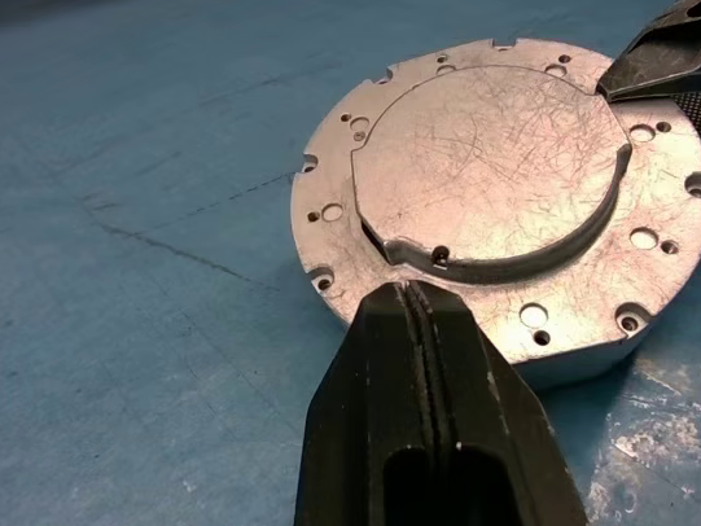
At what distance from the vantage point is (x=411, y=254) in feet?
0.377

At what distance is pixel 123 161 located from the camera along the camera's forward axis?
0.223 metres

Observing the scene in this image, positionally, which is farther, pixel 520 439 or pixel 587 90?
pixel 587 90

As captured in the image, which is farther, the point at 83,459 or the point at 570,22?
the point at 570,22

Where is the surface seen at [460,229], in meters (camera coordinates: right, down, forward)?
(0.024, -0.007, 0.112)

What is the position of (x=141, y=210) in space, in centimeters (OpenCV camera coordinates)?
(-7.9, -2.0, 19.5)

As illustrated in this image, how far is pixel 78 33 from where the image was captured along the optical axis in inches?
14.18

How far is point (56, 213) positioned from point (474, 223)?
0.541 feet

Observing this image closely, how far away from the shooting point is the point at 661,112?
0.403ft

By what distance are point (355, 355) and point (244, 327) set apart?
0.260 ft

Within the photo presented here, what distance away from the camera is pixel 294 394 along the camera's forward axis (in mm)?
130

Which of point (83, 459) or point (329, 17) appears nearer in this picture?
point (83, 459)

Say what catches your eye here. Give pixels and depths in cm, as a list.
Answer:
- lid (493,163): 12.0 cm

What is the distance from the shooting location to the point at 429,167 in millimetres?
123

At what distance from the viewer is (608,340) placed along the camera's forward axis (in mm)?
98

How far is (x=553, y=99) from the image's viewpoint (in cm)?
12.8

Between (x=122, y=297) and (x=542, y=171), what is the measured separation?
128 mm

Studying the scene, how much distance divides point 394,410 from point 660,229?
0.263 ft
